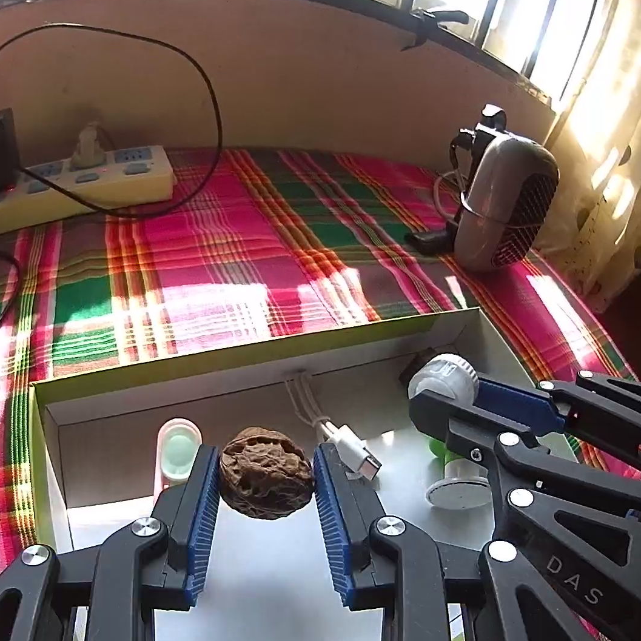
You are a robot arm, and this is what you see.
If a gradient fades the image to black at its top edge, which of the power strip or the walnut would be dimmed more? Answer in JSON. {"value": "the power strip"}
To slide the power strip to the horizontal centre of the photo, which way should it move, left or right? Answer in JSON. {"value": "right"}
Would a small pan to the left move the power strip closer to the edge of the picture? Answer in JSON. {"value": "no"}
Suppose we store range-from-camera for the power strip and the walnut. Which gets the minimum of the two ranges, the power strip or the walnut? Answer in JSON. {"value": "the walnut"}
